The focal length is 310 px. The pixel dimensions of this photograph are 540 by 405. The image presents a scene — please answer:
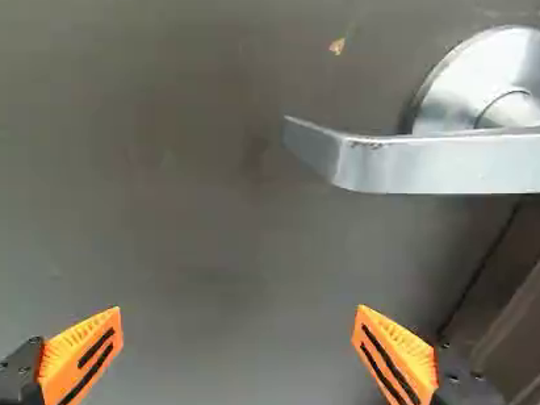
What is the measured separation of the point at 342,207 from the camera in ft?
0.737

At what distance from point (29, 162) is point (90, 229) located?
53 mm

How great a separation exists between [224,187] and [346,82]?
9.0cm

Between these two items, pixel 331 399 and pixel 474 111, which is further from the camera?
pixel 331 399

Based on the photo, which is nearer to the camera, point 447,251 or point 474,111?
point 474,111

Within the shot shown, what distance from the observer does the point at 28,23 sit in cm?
14.6

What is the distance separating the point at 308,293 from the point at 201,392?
0.564 ft

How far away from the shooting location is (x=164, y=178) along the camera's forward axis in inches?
7.58

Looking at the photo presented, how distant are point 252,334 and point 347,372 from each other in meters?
0.126

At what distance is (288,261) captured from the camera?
0.240m

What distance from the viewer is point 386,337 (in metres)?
0.149

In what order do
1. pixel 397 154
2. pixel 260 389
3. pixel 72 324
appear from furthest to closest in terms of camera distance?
pixel 260 389 → pixel 72 324 → pixel 397 154

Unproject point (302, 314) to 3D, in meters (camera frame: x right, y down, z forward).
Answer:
(0.028, 0.099, 0.272)

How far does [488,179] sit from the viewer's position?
146 mm

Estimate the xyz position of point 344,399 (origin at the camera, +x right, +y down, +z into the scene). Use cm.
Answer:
(8.8, 23.1, 35.6)

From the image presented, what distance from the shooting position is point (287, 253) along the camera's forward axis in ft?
0.776

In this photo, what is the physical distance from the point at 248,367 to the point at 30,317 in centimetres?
20.3

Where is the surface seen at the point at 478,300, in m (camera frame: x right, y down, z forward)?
(0.174, 0.083, 0.278)

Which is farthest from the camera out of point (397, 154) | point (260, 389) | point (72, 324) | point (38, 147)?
point (260, 389)

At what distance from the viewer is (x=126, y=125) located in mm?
175

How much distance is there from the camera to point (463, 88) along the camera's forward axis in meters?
0.189

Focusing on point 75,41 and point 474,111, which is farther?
point 474,111

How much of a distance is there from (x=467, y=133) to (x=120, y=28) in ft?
0.530
